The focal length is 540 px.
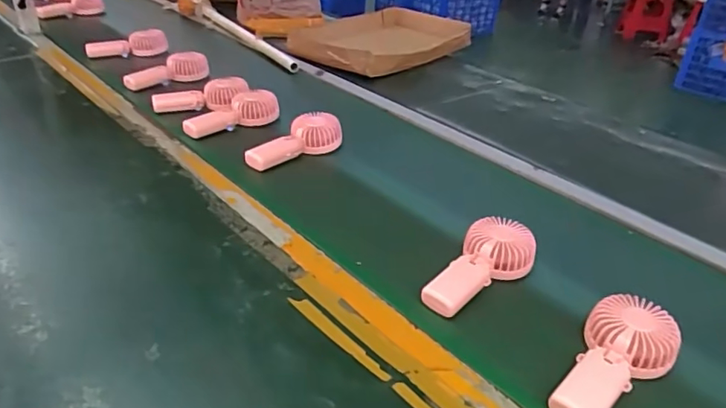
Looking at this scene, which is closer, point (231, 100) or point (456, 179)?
point (456, 179)

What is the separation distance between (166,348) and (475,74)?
1.042 m

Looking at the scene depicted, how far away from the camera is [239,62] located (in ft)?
4.671

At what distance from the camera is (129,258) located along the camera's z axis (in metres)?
0.654

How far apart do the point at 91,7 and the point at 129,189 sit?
96.8 centimetres

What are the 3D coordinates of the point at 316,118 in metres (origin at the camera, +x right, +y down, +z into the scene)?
(-0.080, -0.148, 0.925)

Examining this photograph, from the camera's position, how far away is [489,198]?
2.735 ft

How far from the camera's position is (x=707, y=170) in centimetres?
100.5

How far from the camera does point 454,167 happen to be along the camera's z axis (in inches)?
36.59

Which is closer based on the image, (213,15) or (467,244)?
(467,244)

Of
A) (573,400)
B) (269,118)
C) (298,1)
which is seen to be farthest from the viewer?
(298,1)

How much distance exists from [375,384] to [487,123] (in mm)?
775

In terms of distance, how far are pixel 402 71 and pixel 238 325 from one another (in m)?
0.884

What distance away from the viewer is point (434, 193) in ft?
2.798

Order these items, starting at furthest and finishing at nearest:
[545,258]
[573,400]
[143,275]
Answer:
[545,258], [143,275], [573,400]

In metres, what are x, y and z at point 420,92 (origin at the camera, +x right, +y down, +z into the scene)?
(0.138, -0.267, 1.285)

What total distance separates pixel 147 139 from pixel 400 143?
0.446m

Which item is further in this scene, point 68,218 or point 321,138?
point 321,138

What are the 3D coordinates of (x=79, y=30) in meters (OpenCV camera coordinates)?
(-0.779, -0.475, 1.472)

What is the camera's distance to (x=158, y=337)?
0.544 meters

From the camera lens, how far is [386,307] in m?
0.609

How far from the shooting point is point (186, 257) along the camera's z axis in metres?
0.657

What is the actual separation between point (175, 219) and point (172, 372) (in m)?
0.259
